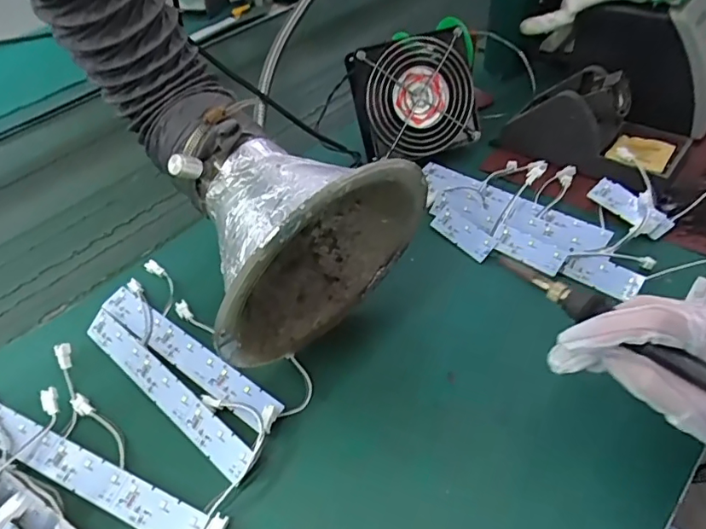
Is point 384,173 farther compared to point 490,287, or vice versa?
point 490,287

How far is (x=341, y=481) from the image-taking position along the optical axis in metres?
0.363

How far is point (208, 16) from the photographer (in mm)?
980

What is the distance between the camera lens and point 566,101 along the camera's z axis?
1.730ft

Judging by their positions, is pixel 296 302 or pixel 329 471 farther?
pixel 296 302

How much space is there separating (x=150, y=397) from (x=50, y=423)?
0.068 metres

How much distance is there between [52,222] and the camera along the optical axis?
60.2 cm

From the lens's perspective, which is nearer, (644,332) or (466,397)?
(644,332)

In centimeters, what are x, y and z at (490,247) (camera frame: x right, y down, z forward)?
(12.3, -1.5, 48.1)

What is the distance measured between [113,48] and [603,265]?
0.407 metres

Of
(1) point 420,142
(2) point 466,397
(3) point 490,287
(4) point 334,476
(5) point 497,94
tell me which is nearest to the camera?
(4) point 334,476

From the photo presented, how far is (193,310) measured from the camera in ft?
1.528

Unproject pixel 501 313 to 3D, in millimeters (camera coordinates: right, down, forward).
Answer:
(125, 41, 453)

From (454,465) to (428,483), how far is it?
0.023 meters

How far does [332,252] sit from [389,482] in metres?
0.176

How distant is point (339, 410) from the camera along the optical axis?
15.45 inches

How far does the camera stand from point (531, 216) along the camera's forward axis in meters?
0.501

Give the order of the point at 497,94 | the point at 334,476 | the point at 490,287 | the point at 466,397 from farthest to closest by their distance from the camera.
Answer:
1. the point at 497,94
2. the point at 490,287
3. the point at 466,397
4. the point at 334,476

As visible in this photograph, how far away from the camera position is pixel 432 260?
0.488m

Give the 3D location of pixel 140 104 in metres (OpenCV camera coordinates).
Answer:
(-0.155, -0.116, 0.392)

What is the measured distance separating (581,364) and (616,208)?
228mm

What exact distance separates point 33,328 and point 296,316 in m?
0.239

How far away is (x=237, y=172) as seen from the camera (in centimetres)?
35.9
